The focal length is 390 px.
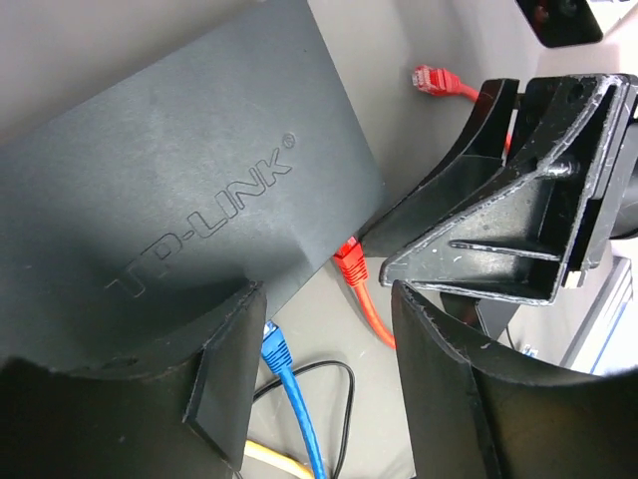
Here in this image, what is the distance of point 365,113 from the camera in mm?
202

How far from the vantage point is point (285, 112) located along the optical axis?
0.146m

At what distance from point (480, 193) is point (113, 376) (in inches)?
6.18

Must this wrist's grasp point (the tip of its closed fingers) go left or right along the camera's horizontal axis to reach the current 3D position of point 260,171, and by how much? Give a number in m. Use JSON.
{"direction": "left", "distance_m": 0.024}

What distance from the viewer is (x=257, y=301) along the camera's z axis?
135 millimetres

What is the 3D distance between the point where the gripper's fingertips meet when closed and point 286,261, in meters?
0.020

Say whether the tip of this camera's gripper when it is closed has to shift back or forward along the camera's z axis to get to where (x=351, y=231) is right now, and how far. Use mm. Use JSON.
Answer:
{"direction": "forward", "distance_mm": 26}

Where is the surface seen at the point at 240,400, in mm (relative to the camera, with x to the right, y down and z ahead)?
(-24, 46, 111)

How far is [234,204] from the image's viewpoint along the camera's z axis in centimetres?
13.8

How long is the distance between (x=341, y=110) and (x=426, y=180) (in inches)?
2.79

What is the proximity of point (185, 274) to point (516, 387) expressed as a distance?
0.108 metres

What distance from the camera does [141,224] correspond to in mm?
119

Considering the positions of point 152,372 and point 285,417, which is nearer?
point 152,372

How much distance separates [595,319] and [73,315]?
60.1 centimetres

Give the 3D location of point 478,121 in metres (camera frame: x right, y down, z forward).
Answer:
(0.082, -0.063, 0.207)

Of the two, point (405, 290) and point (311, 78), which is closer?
point (405, 290)

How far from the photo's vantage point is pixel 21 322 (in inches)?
4.08

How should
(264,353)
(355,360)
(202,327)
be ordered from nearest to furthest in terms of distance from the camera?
(202,327) → (264,353) → (355,360)

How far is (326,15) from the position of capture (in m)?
0.177

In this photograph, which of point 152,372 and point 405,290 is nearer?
point 152,372

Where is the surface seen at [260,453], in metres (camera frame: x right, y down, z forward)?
(-0.032, 0.106, 0.193)

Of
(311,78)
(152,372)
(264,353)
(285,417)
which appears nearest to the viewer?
(152,372)

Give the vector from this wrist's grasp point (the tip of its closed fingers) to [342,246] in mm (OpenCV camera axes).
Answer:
(7, -16, 24)

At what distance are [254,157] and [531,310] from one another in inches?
13.59

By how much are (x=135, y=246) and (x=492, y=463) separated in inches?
4.25

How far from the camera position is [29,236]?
102 millimetres

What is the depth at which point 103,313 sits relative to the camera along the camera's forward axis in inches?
4.58
